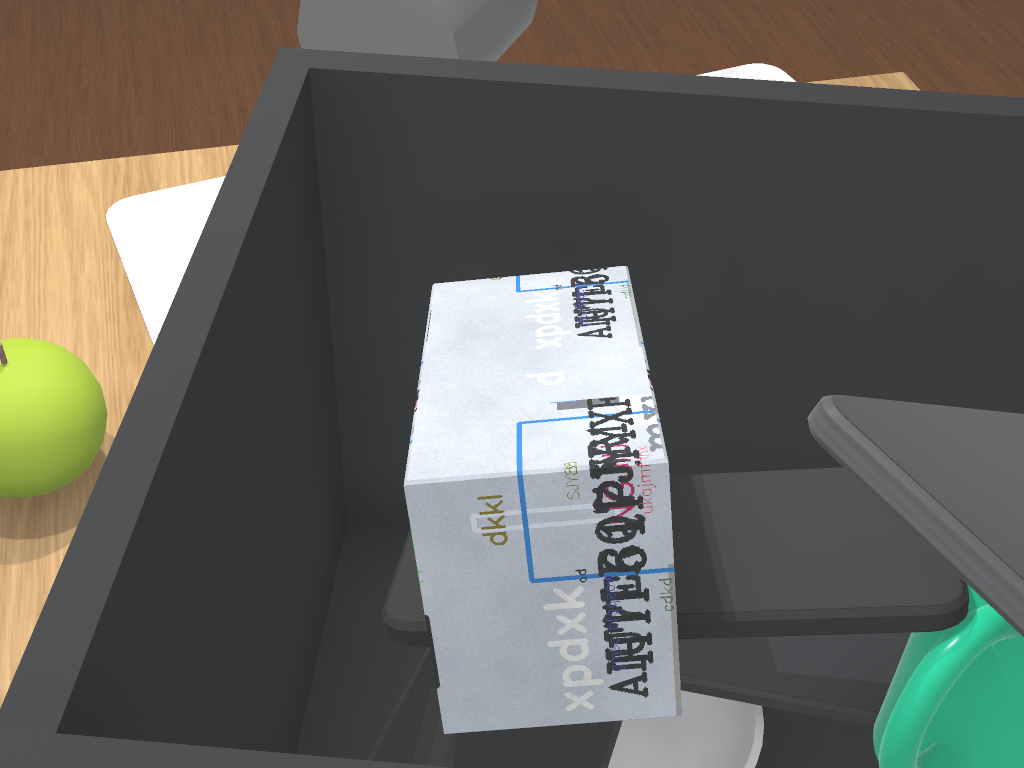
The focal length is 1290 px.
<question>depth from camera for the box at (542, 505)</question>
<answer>~30.7 centimetres.</answer>
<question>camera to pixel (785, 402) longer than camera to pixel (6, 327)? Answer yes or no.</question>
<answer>No.</answer>
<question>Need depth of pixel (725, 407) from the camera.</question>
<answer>~48.9 centimetres.</answer>
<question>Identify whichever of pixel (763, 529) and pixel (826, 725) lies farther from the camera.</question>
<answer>Pixel (826, 725).</answer>
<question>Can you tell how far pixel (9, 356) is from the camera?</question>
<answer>~53.4 centimetres.</answer>
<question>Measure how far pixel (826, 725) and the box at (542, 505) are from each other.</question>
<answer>~23.5 centimetres.</answer>
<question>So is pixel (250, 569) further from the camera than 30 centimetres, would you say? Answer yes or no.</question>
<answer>Yes.</answer>
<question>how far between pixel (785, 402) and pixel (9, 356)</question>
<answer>~31.5 centimetres.</answer>
